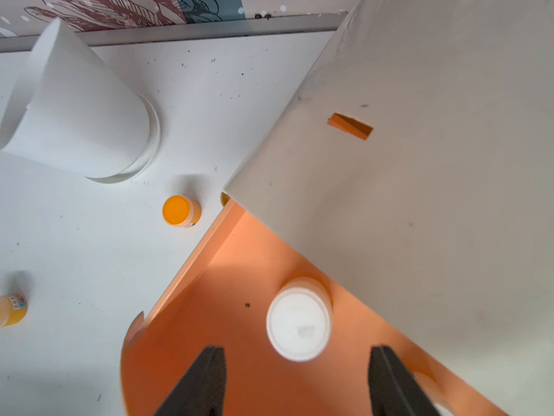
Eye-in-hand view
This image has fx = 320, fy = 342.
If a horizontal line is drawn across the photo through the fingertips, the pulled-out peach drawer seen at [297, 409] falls below it.
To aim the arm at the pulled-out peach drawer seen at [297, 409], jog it 0 cm to the right and 10 cm down.
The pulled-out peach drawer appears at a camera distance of 18 cm.
